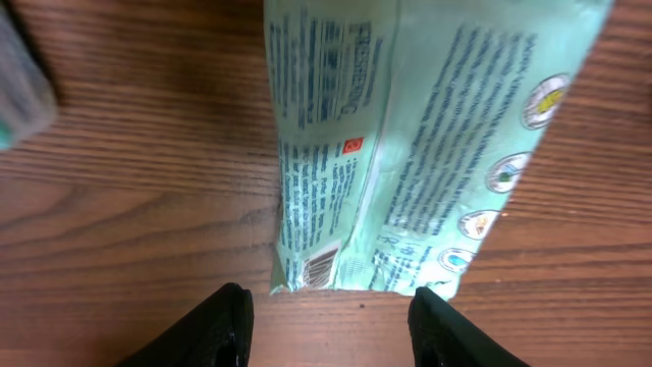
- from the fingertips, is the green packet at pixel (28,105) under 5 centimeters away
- No
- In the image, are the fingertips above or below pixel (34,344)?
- Above
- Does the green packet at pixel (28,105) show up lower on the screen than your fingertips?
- No
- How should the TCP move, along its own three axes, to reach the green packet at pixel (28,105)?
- 8.1 centimeters to the left, 5.2 centimeters up, 1.9 centimeters forward
